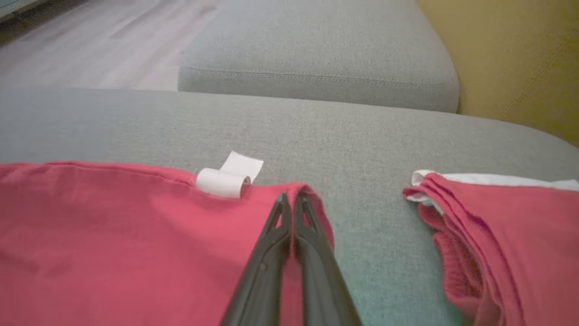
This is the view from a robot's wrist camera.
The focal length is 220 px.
Do you have the garment in sight? (Y/N) Y.
Who's closer to the camera, point (306, 164) or point (505, 23)? Point (306, 164).
